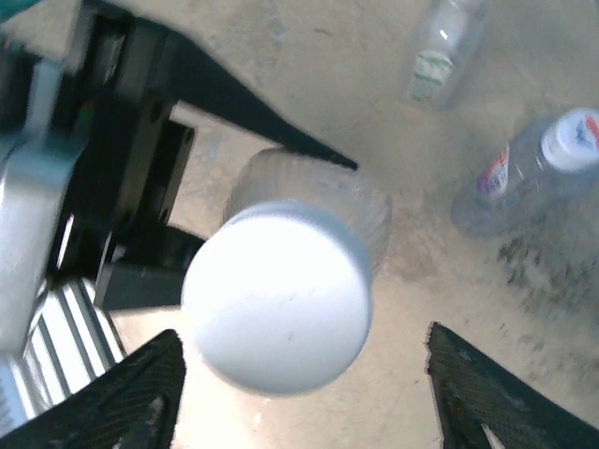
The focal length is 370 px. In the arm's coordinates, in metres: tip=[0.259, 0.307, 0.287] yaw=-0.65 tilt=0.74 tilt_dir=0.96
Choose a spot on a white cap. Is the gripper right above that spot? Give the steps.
White cap: pixel (277, 308)
Going straight down, the gripper lands at: (305, 347)
Offset right in the image ≈ -0.004 m
Offset up in the image ≈ 0.009 m
Image right, in the arm's axes = (cos(yaw), sin(yaw)) = (cos(-0.65), sin(-0.65)) = (0.796, -0.605)
Image up, in the arm's axes = (-sin(yaw), cos(yaw)) = (0.605, 0.796)
Move = offset right * image right + offset up * image up = -0.004 * (0.796, -0.605) + 0.009 * (0.605, 0.796) = (0.002, 0.010) m
Goal = tip + move = (0.259, 0.307) + (0.002, 0.010) = (0.261, 0.317) m
Distance to move = sqrt(0.002^2 + 0.010^2) = 0.010 m
Lined up (within 0.02 m)? 0.010 < 0.02, so yes
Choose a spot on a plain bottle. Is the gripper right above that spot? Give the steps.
Plain bottle: pixel (547, 166)
Going straight down, the gripper lands at: (305, 347)
Offset right in the image ≈ 0.144 m
Offset up in the image ≈ 0.097 m
Image right, in the arm's axes = (cos(yaw), sin(yaw)) = (cos(-0.65), sin(-0.65)) = (0.796, -0.605)
Image up, in the arm's axes = (-sin(yaw), cos(yaw)) = (0.605, 0.796)
Move = offset right * image right + offset up * image up = 0.144 * (0.796, -0.605) + 0.097 * (0.605, 0.796) = (0.173, -0.010) m
Goal = tip + move = (0.259, 0.307) + (0.173, -0.010) = (0.432, 0.297) m
Distance to move = sqrt(0.173^2 + (-0.010)^2) = 0.173 m
Lined up (within 0.02 m)? 0.173 >= 0.02, so no
